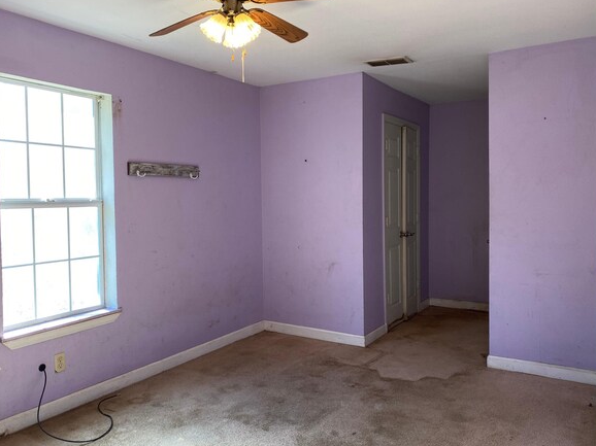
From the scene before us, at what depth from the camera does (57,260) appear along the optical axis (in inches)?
126

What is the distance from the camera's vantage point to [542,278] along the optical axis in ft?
12.0

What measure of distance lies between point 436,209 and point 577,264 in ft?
8.42

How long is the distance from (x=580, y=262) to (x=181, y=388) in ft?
9.93

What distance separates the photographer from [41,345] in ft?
9.97

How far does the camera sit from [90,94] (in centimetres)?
337

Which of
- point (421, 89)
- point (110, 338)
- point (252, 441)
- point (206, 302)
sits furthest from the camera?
point (421, 89)

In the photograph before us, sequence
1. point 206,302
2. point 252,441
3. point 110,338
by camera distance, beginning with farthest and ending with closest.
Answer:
point 206,302 > point 110,338 > point 252,441

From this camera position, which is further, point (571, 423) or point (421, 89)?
point (421, 89)

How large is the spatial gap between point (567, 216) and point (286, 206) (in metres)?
2.46

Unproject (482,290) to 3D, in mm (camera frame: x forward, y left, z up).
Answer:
(5773, -2183, -806)

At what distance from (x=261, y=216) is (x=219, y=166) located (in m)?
0.82

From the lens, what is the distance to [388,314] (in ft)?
16.2

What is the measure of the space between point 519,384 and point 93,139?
3546mm

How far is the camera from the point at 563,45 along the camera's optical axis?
3523mm

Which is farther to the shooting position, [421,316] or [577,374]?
[421,316]

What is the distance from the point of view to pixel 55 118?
319cm

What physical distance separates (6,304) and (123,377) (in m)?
1.00

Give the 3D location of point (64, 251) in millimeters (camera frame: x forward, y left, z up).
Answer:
(3257, 1577, -194)

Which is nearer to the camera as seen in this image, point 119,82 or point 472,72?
point 119,82

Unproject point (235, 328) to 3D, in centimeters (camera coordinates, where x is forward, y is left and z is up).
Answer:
(465, 60, -101)

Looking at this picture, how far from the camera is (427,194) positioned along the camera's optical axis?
19.9ft

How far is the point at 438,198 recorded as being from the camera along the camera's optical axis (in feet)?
19.8
